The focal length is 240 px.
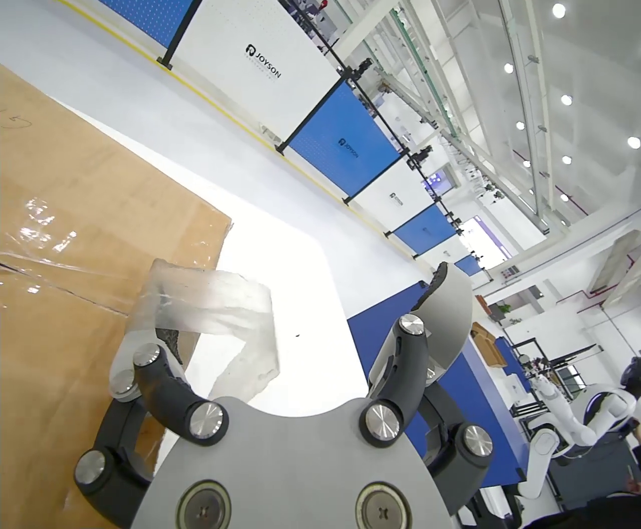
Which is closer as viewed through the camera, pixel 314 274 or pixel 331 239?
pixel 314 274

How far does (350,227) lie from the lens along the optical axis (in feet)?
10.792

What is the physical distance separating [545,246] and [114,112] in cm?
763.3

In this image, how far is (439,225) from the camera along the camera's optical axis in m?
4.233

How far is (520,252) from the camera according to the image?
213.53 inches

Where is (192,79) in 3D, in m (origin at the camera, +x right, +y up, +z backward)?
(-1.041, 1.764, -2.292)

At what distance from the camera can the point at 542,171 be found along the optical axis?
16.099 ft

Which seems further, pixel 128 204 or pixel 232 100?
pixel 232 100

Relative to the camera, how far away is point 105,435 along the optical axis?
0.236ft

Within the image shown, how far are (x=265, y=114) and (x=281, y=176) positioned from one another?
77.4 cm

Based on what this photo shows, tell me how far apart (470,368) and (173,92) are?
8.722 ft

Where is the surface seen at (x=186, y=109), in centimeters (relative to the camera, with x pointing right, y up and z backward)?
(-94.4, 126.3, -198.5)

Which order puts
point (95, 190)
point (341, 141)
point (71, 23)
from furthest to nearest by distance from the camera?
point (341, 141)
point (71, 23)
point (95, 190)

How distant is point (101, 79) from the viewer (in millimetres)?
1470

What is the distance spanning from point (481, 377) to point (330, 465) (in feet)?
3.306

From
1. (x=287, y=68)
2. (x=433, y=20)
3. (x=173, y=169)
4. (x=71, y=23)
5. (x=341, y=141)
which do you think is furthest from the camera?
(x=433, y=20)

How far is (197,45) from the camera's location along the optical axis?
209.3 centimetres

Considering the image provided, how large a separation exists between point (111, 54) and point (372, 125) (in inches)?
99.60

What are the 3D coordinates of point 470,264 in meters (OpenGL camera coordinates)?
(3.729, -0.030, -5.230)

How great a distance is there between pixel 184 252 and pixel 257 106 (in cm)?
299.4

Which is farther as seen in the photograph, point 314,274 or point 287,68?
point 287,68

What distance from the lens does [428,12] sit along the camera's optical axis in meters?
4.307

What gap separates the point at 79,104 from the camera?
1.248 m
